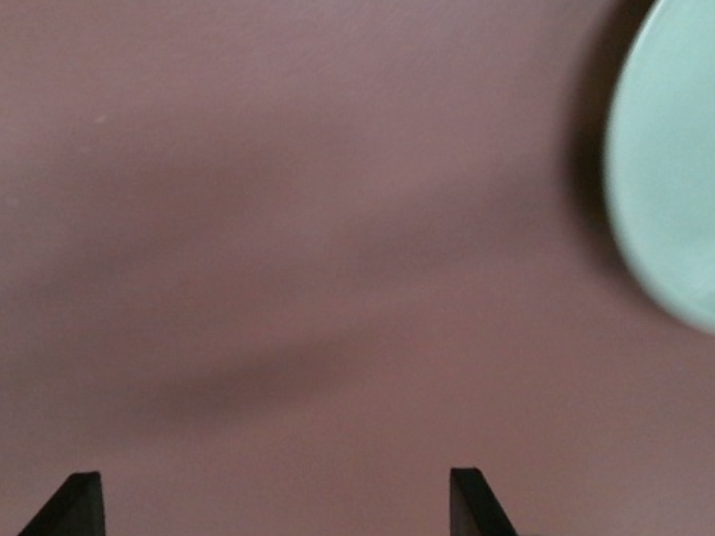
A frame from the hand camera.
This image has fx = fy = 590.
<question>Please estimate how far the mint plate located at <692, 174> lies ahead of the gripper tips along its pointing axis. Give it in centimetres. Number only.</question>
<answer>11</answer>
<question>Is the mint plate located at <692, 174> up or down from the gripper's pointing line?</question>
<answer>up</answer>
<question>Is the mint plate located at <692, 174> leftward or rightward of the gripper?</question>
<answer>right</answer>
